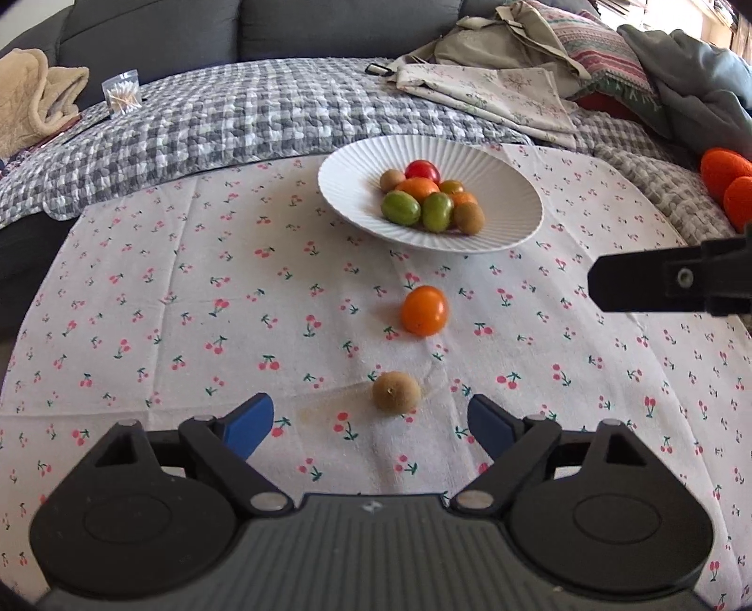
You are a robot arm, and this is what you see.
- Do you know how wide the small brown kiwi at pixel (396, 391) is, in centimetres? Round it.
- 3 cm wide.
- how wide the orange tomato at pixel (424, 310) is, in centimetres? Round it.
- Roughly 3 cm.
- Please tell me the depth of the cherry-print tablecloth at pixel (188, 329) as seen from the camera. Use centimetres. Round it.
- It's about 24 cm away.
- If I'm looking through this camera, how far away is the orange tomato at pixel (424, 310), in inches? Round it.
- Its depth is about 9 in.
